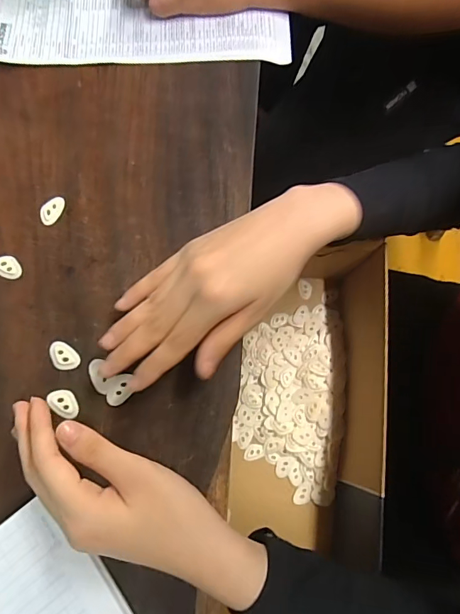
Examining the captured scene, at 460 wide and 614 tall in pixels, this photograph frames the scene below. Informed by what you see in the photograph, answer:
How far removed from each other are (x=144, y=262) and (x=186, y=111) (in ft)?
0.49

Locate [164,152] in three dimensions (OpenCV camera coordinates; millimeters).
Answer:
(-58, -136, 370)

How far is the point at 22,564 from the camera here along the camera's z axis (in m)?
0.27

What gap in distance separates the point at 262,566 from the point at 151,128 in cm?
35.1

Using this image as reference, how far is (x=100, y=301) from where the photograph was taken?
1.097ft

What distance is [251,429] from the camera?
488 millimetres

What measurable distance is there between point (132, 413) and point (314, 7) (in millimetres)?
408

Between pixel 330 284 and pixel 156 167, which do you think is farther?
pixel 330 284

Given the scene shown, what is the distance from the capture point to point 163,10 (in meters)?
0.40

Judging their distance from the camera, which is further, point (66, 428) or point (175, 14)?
point (175, 14)

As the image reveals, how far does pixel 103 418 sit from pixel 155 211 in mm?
171

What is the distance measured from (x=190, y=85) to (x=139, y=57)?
6.0 centimetres

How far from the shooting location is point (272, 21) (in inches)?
16.24

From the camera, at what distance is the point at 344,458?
0.46m

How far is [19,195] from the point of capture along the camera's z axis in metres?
0.36

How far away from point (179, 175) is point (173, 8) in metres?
0.17

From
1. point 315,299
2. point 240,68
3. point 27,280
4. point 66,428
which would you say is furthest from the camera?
point 315,299

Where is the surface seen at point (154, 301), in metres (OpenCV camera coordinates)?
(-0.052, -0.004, 0.293)

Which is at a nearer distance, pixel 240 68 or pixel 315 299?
pixel 240 68

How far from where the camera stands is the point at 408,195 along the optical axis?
14.29 inches

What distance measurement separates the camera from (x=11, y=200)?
14.17 inches

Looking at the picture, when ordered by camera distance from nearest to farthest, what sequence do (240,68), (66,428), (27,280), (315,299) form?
(66,428), (27,280), (240,68), (315,299)

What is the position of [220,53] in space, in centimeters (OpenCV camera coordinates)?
(-0.9, -23.8, 39.6)
